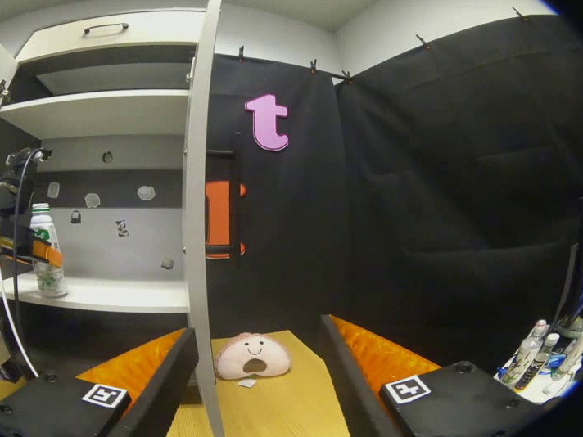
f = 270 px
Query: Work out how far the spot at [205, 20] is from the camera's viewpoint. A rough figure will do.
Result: roughly 22 cm
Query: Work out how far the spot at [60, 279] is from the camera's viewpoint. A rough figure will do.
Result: roughly 36 cm
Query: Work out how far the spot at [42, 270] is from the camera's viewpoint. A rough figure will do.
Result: roughly 33 cm
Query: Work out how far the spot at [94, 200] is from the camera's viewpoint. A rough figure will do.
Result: roughly 62 cm
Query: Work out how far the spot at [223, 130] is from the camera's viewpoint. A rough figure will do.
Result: roughly 100 cm
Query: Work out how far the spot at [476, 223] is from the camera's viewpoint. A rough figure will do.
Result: roughly 83 cm
